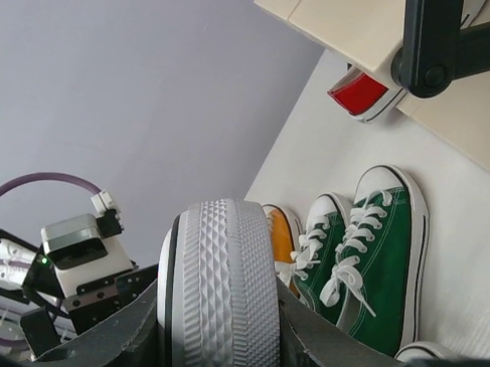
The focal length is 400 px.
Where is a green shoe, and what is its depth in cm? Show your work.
Position in the image: (375, 280)
Endpoints: (342, 244), (422, 271)
Apparent span = √((422 − 342)² + (271 − 244)²) = 84 px
Actual span ≈ 8.8 cm
Depth = focal length × actual span / apparent span = 400 × 8.8 / 84 = 41.9 cm
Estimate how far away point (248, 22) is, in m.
0.869
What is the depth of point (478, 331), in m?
0.348
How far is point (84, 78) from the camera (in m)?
0.817
